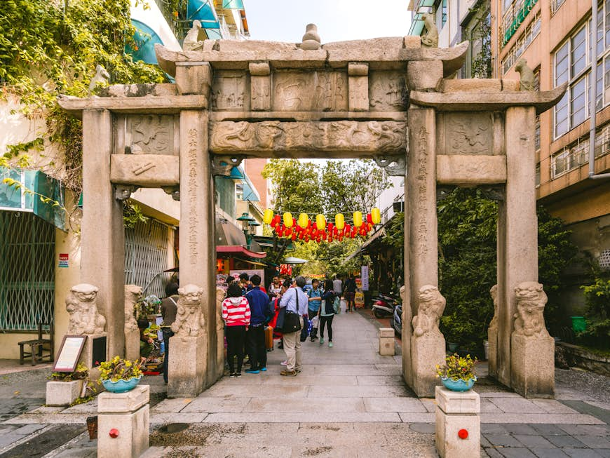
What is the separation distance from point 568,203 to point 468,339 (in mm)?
4497

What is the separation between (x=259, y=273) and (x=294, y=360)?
17.4 ft

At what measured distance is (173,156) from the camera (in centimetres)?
842

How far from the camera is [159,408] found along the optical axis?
715 centimetres

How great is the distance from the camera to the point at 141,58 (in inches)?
509

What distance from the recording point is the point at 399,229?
48.6 feet

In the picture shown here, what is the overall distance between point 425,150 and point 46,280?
951 cm

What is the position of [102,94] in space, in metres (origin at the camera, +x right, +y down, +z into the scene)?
(-3.83, -2.55, 8.64)

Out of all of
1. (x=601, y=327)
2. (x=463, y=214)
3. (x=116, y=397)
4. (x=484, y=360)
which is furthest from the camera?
(x=463, y=214)

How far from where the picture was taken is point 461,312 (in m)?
11.4

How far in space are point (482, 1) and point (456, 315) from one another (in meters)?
12.4

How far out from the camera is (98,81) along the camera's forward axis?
8.93 m

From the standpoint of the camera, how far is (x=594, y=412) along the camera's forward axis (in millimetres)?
6949

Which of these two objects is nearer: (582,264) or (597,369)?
(597,369)

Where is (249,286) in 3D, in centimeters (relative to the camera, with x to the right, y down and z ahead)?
(-138, 142, 1130)

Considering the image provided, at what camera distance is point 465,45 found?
27.0ft

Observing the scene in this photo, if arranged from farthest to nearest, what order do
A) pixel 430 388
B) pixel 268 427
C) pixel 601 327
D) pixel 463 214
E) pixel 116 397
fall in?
pixel 463 214
pixel 601 327
pixel 430 388
pixel 268 427
pixel 116 397

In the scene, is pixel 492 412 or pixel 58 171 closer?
pixel 492 412

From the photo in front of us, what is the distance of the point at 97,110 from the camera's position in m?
8.43

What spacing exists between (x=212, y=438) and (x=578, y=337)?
8.63 m

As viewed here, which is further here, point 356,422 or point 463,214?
point 463,214

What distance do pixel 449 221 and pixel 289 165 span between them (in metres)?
16.4

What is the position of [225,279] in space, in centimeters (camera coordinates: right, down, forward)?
(-248, 157, 1422)
